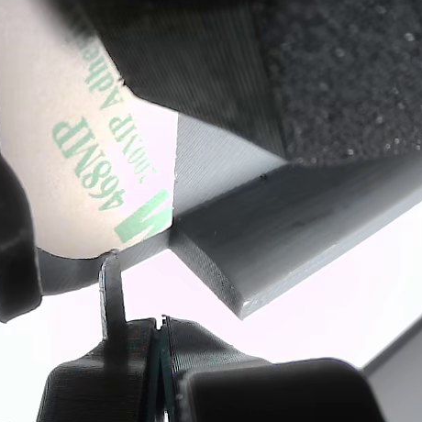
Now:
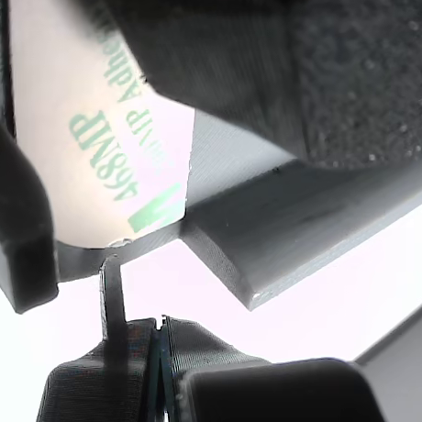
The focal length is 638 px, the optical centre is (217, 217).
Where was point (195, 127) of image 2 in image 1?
[179, 132]
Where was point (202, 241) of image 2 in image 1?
[191, 250]
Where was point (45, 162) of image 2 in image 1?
[29, 171]
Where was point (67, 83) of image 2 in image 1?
[48, 90]
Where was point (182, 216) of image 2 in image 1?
[169, 225]
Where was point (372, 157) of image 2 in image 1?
[350, 152]
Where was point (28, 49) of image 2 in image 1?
[9, 57]
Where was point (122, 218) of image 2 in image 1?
[109, 228]
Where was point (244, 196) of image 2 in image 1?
[232, 204]
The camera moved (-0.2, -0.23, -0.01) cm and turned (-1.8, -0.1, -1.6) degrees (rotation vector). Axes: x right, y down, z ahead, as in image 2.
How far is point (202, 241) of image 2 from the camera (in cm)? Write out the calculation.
Same point in image 1: (191, 250)
Lens distortion: small
Corrected for the turn = (191, 250) rotated by (1.8, 0.1, 1.6) degrees = (192, 229)
Shift in y = 229 - 241 = -12 px
Pixels from centre = 229 - 217 = 12 px
Depth = (focal length × move down - pixels from centre × move ahead) / shift = (638 × (-0.23) - 12 × (-0.01)) / (-12) = (-146.74 - (-0.12)) / (-12) = -146.62 / (-12) = 12.2 cm
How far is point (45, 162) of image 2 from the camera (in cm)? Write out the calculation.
Same point in image 1: (29, 171)
Lens distortion: too large to triangulate
Depth by eye ≈ 8.4 cm
